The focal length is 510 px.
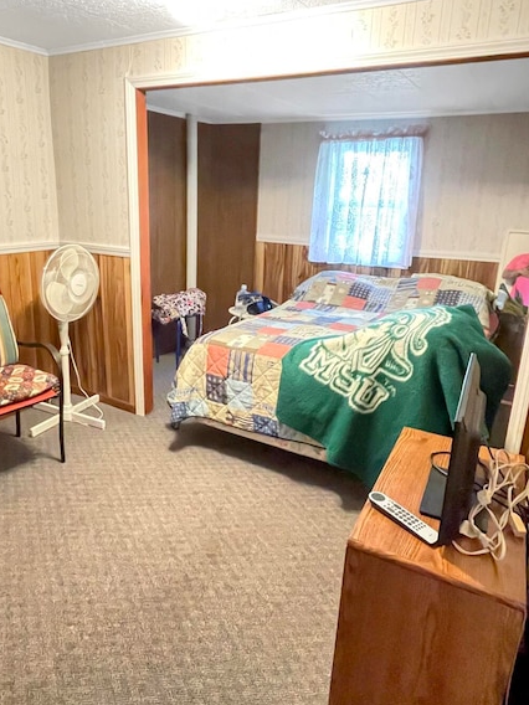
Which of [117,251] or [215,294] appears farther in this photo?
[215,294]

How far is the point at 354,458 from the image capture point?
2.62 m

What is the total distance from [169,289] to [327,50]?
116 inches

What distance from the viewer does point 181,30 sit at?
2617 millimetres

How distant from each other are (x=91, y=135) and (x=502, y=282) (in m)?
3.33

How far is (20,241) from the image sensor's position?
315 centimetres

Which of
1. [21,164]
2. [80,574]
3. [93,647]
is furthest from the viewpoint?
[21,164]

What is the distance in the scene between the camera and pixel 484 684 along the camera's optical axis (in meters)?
1.33

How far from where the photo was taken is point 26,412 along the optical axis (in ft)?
11.2

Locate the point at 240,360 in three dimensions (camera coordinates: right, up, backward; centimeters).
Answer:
(-15, -4, -293)

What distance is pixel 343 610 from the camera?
1449 mm

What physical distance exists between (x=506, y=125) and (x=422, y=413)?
3070mm

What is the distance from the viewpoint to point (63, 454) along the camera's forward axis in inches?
111

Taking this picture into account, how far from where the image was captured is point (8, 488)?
2.55 m

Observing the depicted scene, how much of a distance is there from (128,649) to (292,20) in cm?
277

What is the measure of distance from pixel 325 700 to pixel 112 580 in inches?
35.3

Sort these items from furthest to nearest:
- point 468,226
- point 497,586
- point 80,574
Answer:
point 468,226 > point 80,574 > point 497,586

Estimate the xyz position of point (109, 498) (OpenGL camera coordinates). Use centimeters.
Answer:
(-79, -73, -255)

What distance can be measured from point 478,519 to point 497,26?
1.89m

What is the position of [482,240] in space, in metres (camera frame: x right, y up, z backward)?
(1.84, 0.97, -4.48)

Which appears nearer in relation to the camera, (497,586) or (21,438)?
(497,586)

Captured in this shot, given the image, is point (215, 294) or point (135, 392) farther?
point (215, 294)

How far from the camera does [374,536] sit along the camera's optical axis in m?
1.41
